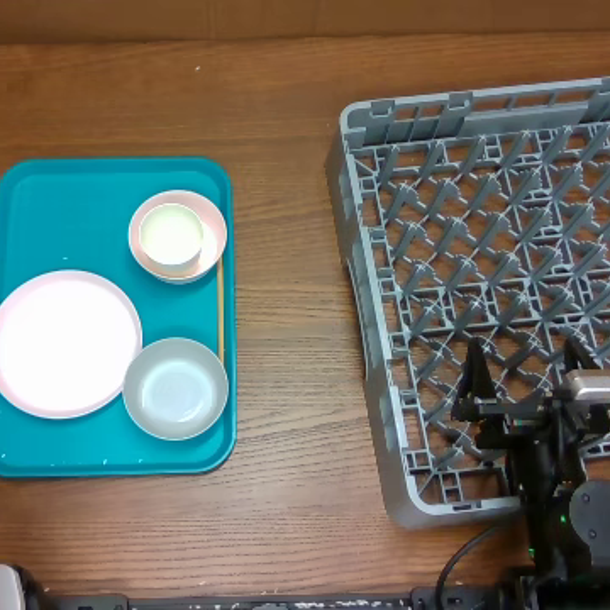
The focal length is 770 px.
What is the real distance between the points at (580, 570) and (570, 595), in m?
0.051
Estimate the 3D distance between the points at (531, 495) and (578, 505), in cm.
9.6
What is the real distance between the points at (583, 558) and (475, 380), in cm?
17.5
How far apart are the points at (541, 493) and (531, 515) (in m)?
0.022
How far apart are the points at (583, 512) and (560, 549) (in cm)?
6.4
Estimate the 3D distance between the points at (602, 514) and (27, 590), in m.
0.489
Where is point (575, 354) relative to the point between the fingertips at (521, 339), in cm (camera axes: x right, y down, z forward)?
5.2, 1.5, -0.3
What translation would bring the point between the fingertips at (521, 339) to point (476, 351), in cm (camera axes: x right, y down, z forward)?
-4.9, 1.0, -1.9
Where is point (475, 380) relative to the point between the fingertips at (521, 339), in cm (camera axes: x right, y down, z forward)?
-5.9, 3.5, -4.4
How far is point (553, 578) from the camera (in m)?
0.635
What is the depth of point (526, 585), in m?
0.654
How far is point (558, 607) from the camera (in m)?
0.629
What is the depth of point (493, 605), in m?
0.720
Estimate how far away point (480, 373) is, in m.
0.712
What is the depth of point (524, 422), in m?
0.683
